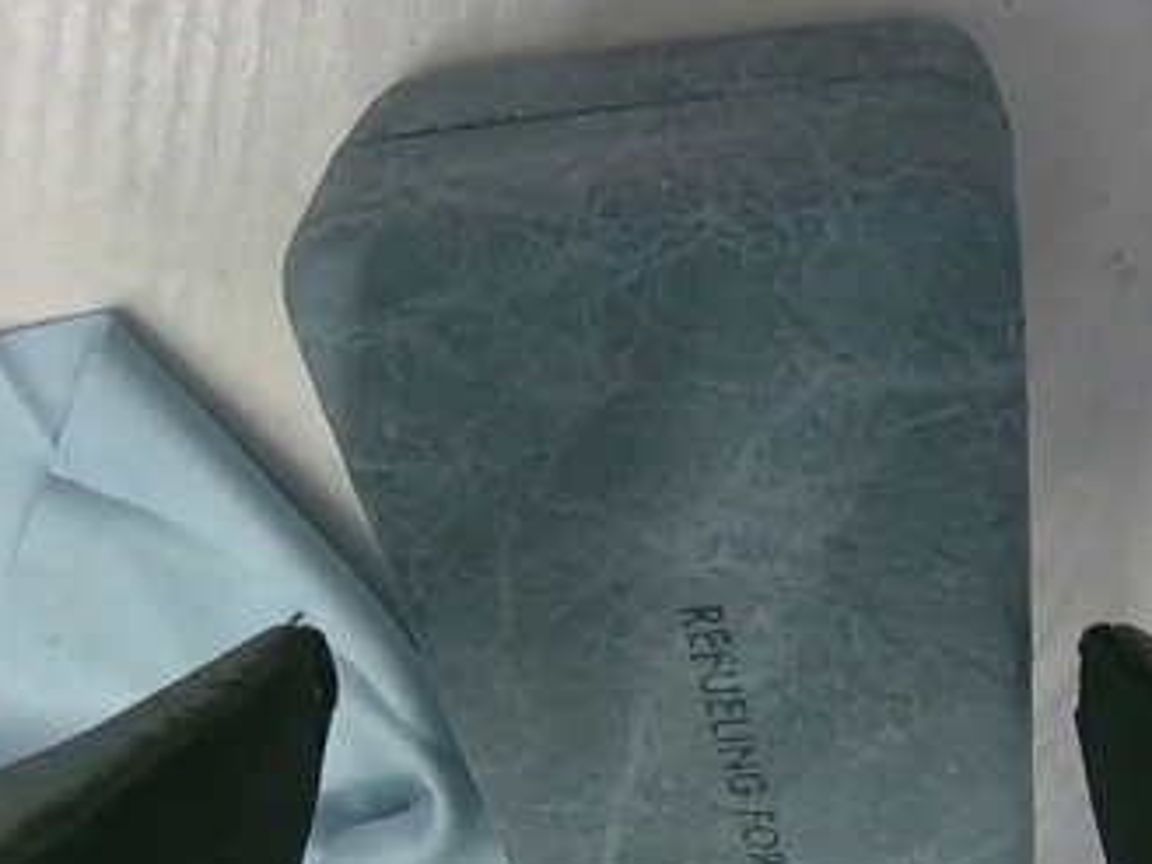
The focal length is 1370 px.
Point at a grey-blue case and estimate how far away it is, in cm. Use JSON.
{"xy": [660, 320], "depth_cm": 11.9}
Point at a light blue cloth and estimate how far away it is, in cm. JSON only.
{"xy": [36, 529], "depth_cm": 18.5}
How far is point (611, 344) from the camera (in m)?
0.121
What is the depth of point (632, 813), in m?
0.163
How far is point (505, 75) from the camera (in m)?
0.136
